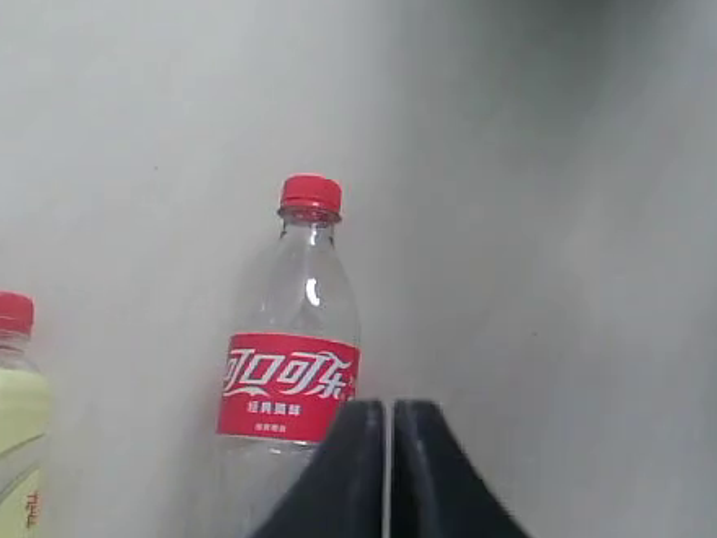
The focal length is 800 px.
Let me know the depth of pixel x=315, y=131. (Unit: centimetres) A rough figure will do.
approx. 45 cm
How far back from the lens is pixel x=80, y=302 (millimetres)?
approx. 420 mm
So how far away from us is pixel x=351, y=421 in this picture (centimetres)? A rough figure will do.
approx. 11 cm
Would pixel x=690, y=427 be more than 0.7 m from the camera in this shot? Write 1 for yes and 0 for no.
0
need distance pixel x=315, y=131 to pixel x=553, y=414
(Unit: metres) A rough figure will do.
approx. 0.20 m
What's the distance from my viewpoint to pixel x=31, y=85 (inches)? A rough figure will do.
approx. 17 in
